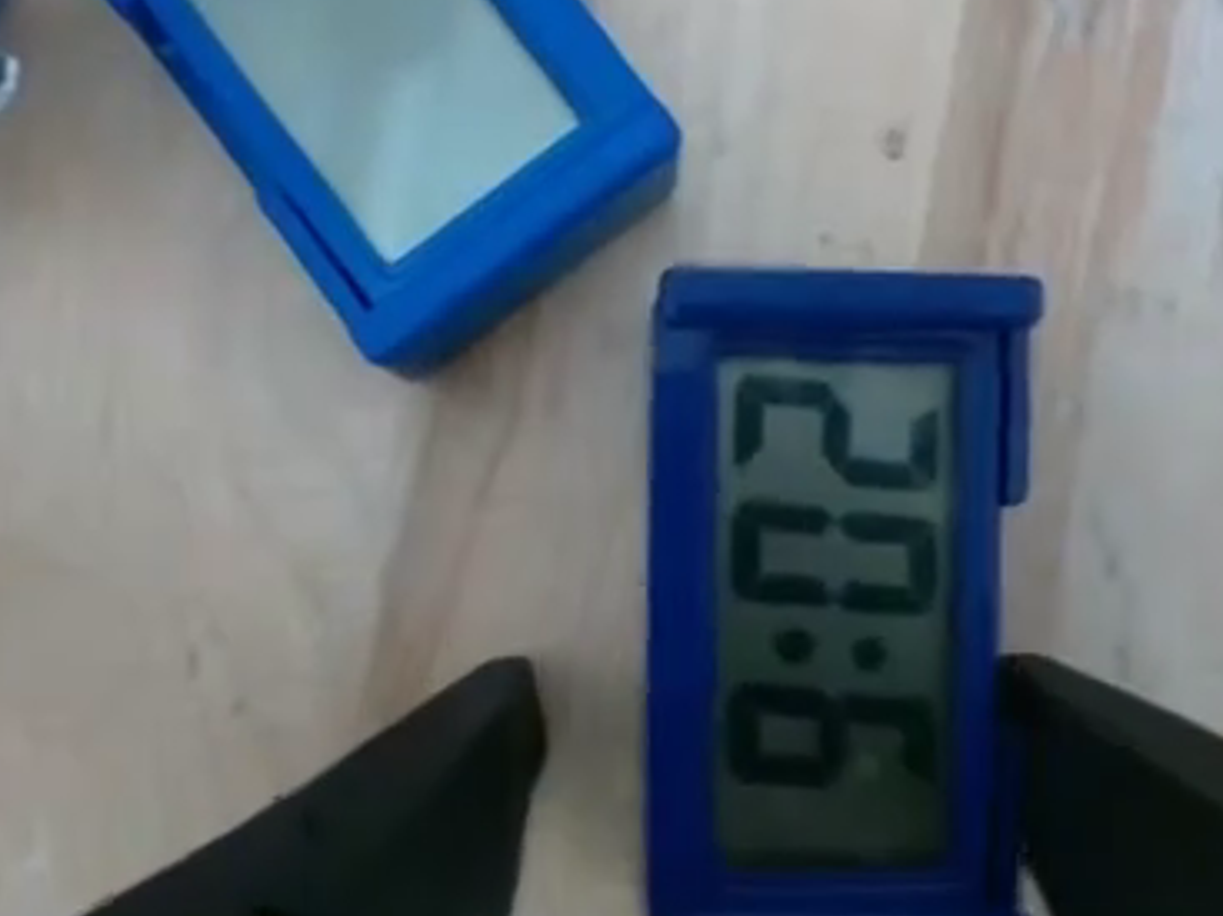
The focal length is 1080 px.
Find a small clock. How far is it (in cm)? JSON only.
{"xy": [838, 607], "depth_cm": 8.8}
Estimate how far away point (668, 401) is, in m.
0.09
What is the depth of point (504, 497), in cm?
10.6
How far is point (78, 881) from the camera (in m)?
0.11
